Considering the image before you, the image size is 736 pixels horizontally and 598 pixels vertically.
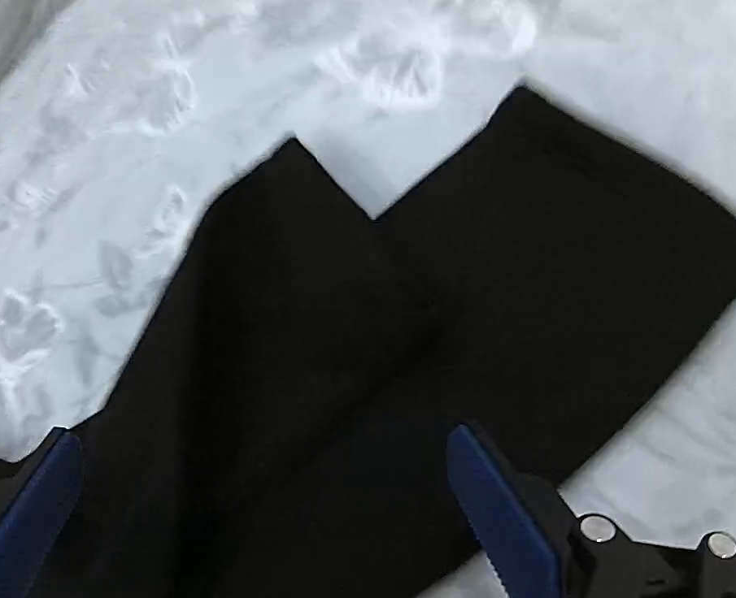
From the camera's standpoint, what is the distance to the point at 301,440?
17.2 centimetres

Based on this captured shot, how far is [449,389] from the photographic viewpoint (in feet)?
0.542

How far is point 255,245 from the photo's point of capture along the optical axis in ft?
0.670

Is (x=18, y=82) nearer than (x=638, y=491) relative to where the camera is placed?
No

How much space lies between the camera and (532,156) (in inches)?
7.32

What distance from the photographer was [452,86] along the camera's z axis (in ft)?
0.735

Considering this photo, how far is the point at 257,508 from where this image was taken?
0.171m

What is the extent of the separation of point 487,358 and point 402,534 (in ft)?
0.209

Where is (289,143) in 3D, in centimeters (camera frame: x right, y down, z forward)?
(-3.6, -7.5, 23.1)

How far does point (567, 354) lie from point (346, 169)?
130 mm

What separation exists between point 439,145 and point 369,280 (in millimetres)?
73

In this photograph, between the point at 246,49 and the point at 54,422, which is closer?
the point at 54,422

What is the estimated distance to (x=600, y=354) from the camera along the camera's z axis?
5.96 inches

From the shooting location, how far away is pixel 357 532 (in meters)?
0.156

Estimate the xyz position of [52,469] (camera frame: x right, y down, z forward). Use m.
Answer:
(-0.065, 0.037, 0.086)

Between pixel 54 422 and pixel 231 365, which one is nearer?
pixel 231 365

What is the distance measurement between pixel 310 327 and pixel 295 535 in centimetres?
7.7

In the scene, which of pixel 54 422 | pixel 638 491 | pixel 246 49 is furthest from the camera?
pixel 246 49

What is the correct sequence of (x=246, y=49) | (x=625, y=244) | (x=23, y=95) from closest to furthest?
1. (x=625, y=244)
2. (x=246, y=49)
3. (x=23, y=95)

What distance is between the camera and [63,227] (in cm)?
31.8

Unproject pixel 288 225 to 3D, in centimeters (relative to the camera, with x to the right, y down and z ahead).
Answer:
(-3.3, -3.1, 20.5)

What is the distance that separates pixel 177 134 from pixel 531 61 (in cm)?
22.4
